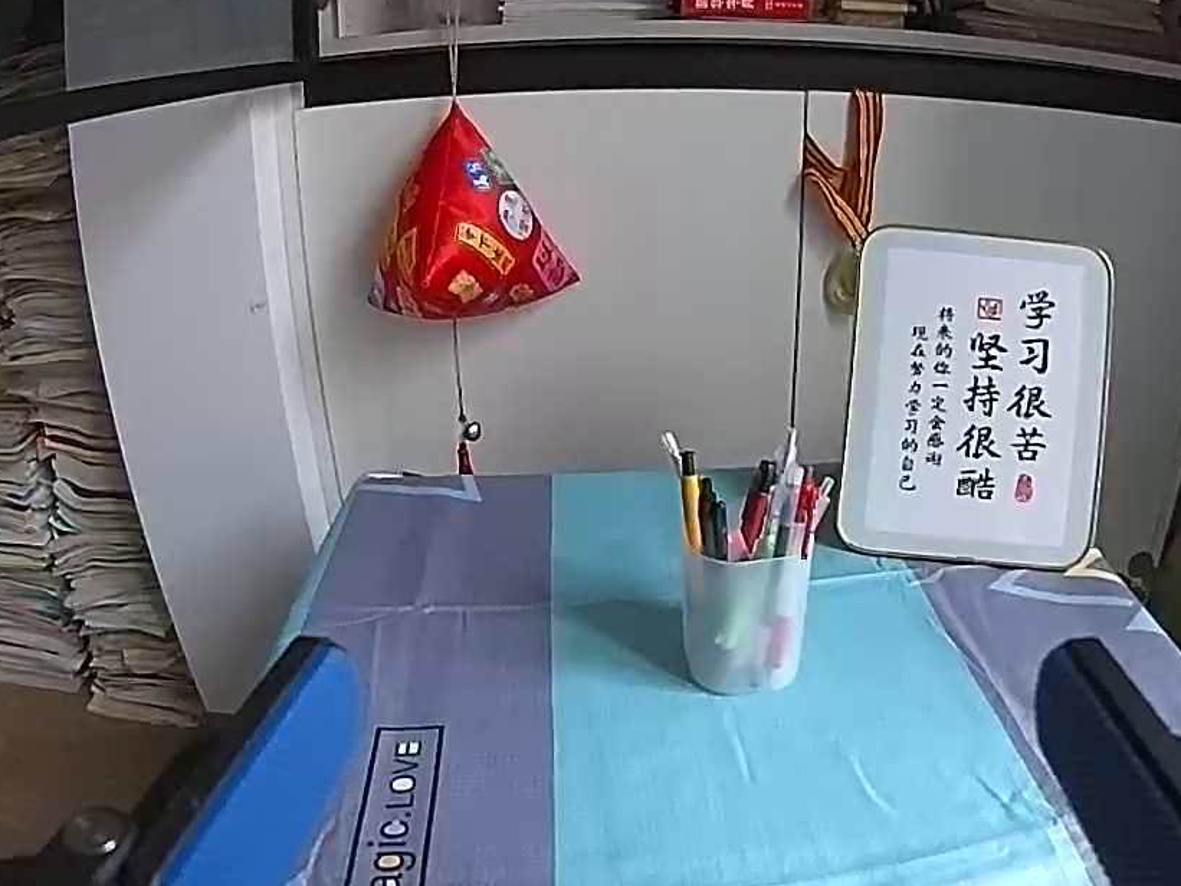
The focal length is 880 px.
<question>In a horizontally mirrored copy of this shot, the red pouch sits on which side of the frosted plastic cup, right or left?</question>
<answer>right</answer>
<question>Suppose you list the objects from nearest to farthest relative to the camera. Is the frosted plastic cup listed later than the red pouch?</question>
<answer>no</answer>
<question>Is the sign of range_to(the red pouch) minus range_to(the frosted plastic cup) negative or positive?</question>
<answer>positive</answer>
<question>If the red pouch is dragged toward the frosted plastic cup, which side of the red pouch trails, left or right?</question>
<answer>left</answer>
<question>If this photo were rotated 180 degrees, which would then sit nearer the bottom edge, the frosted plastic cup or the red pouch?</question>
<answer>the red pouch</answer>
